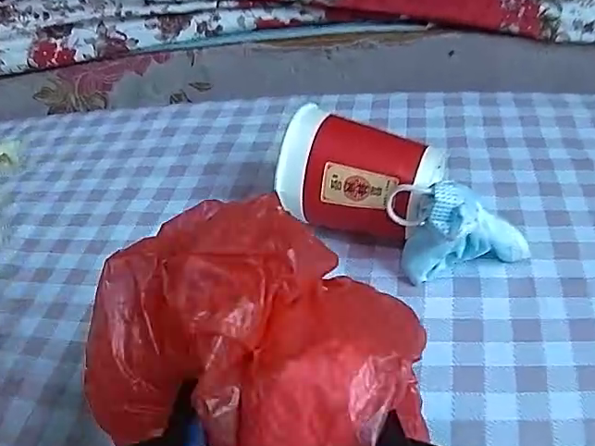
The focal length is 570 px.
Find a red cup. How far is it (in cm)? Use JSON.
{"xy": [346, 176], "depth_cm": 28.8}
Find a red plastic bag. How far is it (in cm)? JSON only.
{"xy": [300, 359], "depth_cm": 9.8}
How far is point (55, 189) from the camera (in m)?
0.434
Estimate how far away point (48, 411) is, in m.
0.265
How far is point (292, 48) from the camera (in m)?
0.514
